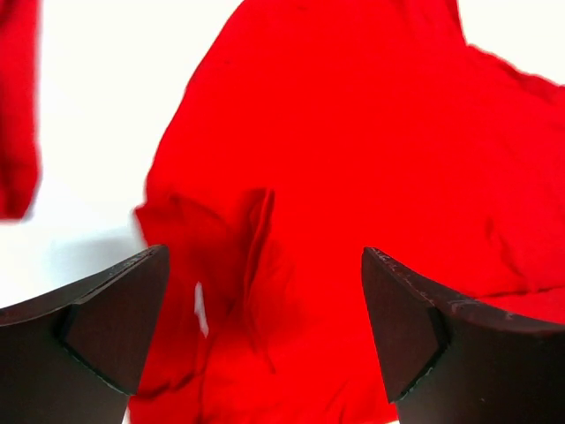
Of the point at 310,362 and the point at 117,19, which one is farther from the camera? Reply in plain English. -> In this photo, of the point at 117,19 and the point at 310,362, the more distant one is the point at 310,362.
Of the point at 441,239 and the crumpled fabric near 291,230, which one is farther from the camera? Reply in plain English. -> In this photo, of the crumpled fabric near 291,230 and the point at 441,239, the more distant one is the point at 441,239.
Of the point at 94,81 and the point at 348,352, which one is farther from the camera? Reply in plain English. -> In this photo, of the point at 348,352 and the point at 94,81, the more distant one is the point at 348,352.
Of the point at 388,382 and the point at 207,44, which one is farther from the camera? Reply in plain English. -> In this photo, of the point at 207,44 and the point at 388,382, the more distant one is the point at 207,44.
